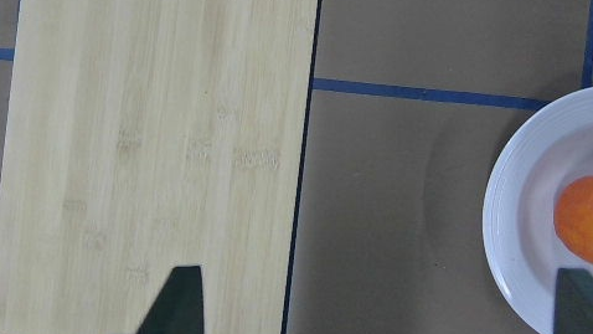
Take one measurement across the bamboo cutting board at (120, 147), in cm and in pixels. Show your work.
Real size ≈ 24.3 cm
Edges: (7, 135), (298, 168)
Apparent size = √((298 - 7)² + (168 - 135)²) = 293 px
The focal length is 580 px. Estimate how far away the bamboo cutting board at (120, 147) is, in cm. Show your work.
Distance from the camera = focal length · real size / apparent size = 580 · 24.3 / 293 = 48.1 cm
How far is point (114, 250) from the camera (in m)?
0.480
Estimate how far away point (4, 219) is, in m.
0.478
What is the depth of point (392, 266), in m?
0.495
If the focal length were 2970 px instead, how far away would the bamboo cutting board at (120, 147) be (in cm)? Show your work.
Distance from the camera = focal length · real size / apparent size = 2970 · 24.3 / 293 = 246.3 cm
